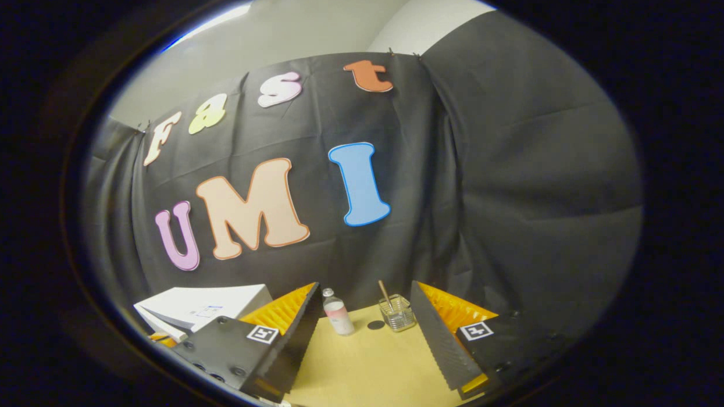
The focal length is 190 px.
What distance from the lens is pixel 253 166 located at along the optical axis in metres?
0.534

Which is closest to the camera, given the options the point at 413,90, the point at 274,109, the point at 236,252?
the point at 236,252

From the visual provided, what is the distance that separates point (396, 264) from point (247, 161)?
25.72 inches

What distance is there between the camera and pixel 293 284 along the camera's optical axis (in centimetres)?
53.0

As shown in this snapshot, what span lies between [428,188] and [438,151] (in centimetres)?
17.8

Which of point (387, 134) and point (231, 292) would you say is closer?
point (231, 292)

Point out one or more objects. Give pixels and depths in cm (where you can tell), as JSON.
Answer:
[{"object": "glass jar", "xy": [398, 313]}, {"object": "small bottle", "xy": [338, 313], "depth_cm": 42.0}, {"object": "table", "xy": [371, 366]}]

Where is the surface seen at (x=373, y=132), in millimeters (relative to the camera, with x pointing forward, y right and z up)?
(628, 41, 291)

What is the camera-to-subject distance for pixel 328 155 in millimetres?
587

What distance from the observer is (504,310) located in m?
0.469

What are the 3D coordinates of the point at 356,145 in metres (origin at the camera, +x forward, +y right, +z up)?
(0.607, -0.020, 0.225)

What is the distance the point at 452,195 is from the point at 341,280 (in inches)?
21.17

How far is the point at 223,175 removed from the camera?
50.7 cm

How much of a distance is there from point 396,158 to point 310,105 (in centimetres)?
40.2

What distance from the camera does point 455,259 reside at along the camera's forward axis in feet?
2.246

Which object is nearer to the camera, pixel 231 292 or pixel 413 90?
pixel 231 292

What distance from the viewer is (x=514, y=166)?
42.3cm

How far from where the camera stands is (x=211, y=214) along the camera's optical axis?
472mm
